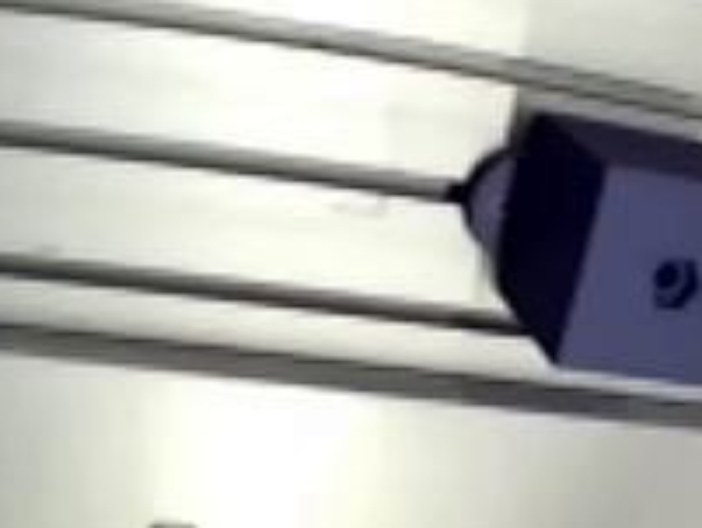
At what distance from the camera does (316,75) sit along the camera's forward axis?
0.483m

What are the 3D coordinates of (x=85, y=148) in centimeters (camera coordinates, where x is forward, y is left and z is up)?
(48.0, 9.5, 4.2)

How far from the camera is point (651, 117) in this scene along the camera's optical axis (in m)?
0.517

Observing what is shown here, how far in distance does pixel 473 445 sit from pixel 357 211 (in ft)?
0.356

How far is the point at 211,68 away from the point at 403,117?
0.073 meters

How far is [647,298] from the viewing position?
1.513 feet

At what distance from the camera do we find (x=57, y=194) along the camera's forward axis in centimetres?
47.9

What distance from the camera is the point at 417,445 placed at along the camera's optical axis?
533 millimetres

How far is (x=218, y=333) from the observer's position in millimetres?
512

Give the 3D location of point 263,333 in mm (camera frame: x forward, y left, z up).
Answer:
(516, 34, -27)

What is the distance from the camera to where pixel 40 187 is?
18.73 inches

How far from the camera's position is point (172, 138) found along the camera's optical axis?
0.480 m

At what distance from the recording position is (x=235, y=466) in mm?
518

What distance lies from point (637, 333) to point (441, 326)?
3.72 inches

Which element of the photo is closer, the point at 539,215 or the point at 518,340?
the point at 539,215

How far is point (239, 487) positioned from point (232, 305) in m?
0.072

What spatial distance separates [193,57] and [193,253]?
74 mm

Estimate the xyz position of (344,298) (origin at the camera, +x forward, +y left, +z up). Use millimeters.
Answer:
(523, 3, -14)

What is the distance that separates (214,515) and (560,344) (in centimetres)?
15.9
